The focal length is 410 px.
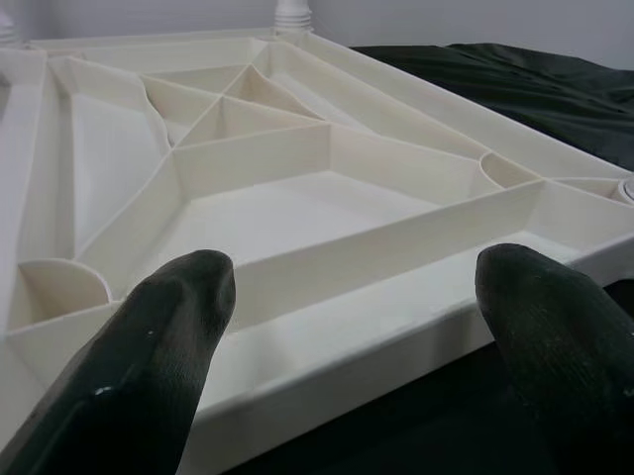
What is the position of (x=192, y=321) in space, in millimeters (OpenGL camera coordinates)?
(-24, -16, -75)

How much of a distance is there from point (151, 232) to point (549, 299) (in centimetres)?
16.2

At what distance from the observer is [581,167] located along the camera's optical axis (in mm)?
206

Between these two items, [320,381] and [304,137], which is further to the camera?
[304,137]

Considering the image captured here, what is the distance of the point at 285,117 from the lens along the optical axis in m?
0.249

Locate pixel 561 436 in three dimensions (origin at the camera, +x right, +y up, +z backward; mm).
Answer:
(41, -34, -68)

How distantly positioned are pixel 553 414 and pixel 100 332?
7.7 centimetres

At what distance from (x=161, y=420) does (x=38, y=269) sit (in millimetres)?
90

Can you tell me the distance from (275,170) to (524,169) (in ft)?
0.438

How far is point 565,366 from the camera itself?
0.067 m

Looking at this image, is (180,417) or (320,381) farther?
(320,381)

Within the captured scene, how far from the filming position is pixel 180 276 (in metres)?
0.079

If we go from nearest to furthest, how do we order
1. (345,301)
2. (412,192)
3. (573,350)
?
(573,350), (345,301), (412,192)

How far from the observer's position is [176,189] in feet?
0.685

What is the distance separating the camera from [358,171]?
241 mm

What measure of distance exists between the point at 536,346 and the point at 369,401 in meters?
0.069

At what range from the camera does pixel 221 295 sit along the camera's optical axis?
9.2 cm

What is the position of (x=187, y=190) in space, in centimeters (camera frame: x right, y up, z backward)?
(-7.1, 2.5, -21.6)

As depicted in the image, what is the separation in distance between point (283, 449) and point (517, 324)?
81mm

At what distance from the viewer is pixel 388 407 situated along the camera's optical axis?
13.4 cm

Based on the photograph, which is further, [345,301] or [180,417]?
[345,301]

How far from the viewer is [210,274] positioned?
3.48 inches

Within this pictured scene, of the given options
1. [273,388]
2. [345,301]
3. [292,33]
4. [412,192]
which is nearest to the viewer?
[273,388]
